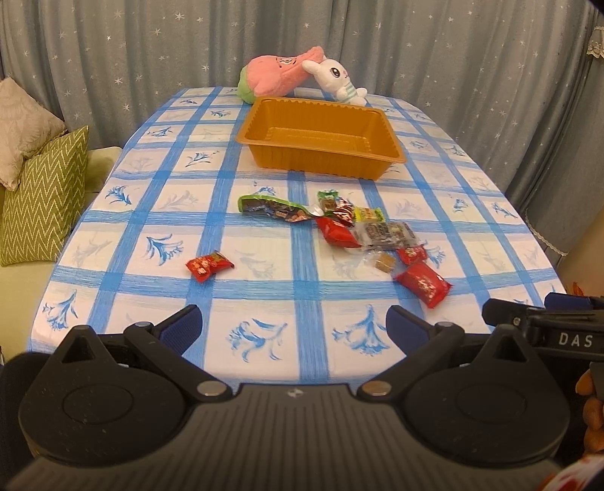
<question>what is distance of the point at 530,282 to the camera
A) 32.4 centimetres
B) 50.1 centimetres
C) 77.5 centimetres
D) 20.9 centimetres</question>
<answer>A) 32.4 centimetres</answer>
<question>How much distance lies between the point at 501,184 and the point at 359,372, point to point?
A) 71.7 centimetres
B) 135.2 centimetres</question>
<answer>B) 135.2 centimetres</answer>
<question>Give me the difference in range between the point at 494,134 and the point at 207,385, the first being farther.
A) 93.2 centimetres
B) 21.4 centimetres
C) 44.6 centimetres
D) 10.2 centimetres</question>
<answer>A) 93.2 centimetres</answer>
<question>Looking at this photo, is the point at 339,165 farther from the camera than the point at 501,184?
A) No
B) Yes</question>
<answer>A) No</answer>
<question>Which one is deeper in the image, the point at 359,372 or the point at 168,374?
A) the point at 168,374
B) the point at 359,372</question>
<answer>B) the point at 359,372</answer>
